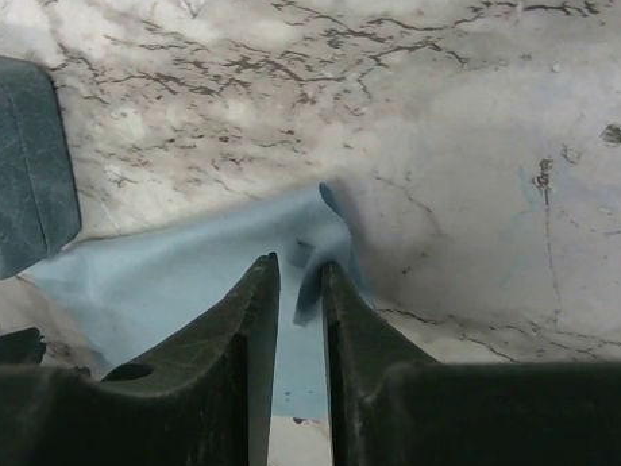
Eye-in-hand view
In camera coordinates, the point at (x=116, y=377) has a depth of 7.4 cm.
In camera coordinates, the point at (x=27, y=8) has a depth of 16.1 cm.
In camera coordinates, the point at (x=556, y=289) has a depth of 12.7 cm.
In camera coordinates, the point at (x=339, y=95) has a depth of 12.9 cm.
